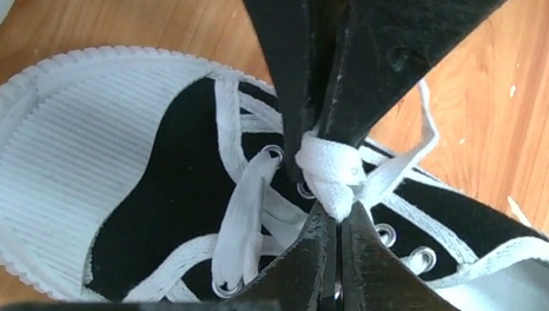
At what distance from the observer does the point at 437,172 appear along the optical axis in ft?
0.786

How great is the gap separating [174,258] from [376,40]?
0.302 ft

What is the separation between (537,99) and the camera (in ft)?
0.875

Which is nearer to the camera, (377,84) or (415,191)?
(377,84)

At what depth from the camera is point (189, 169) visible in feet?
0.544

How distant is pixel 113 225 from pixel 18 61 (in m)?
0.078

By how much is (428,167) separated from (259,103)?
104 millimetres

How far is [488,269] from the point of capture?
15.8 cm

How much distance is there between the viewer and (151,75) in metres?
0.167

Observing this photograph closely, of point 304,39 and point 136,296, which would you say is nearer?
point 304,39

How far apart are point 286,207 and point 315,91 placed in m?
0.060

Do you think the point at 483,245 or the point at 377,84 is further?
the point at 483,245

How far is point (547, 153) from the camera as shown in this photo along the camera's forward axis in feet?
0.864

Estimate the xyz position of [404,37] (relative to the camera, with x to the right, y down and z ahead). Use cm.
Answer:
(2.3, -2.0, 8.6)

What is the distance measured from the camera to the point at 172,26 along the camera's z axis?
211 millimetres

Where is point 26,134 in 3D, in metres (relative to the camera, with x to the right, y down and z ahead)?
(-0.069, -0.006, 0.153)

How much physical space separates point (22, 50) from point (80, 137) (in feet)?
0.193

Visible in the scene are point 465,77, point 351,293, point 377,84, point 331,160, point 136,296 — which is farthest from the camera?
point 465,77

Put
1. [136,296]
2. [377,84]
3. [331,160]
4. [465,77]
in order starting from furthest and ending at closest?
[465,77] → [136,296] → [331,160] → [377,84]

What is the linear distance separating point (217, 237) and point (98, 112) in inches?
2.02

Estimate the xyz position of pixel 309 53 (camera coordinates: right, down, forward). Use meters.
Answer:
(0.007, -0.021, 0.105)

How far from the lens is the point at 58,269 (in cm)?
15.2

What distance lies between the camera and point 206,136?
0.169m
